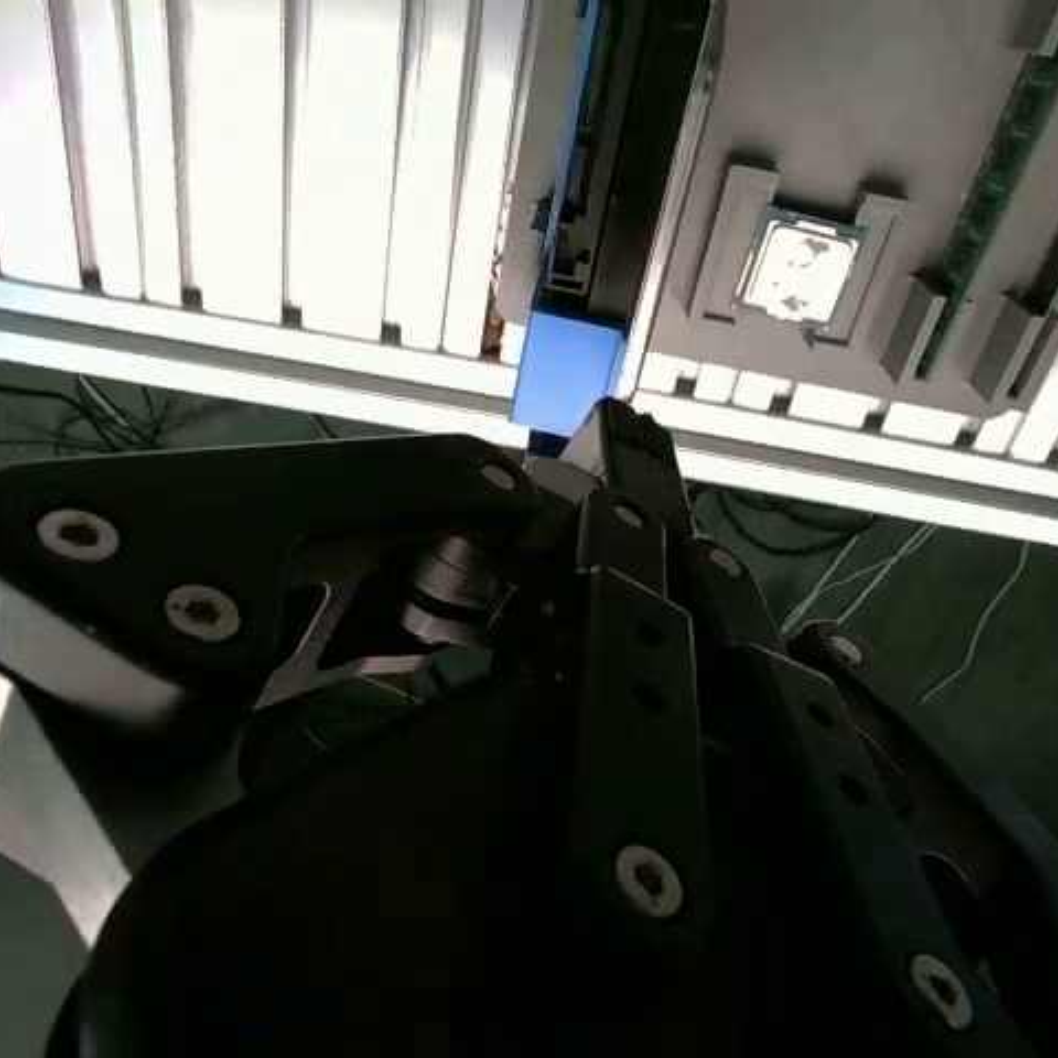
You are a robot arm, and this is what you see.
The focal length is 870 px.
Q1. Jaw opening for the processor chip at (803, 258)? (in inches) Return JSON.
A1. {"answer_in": 1.4}

